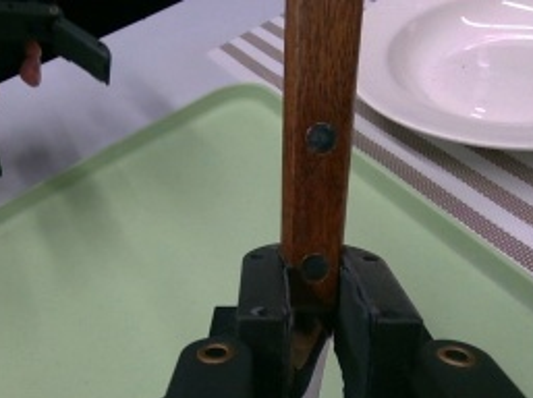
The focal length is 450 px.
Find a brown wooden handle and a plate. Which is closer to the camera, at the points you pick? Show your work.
Brown wooden handle: at (322, 32), depth ≈ 7.1 cm
Plate: at (529, 75), depth ≈ 28.3 cm
Depths: 7.1 < 28.3
Closer to the camera: brown wooden handle
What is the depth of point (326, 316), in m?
0.093
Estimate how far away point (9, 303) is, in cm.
26.3
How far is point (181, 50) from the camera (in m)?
0.417
